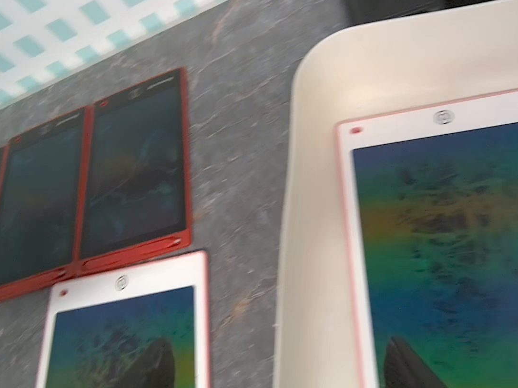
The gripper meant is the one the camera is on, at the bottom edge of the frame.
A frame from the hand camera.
Horizontal alignment with the tablet located at [508, 305] requires moving which way, left or right?
=> right
how far forward must the claw go to be level with the tablet located at [508, 305]
I need it in cm. Number only.
=> 10.4
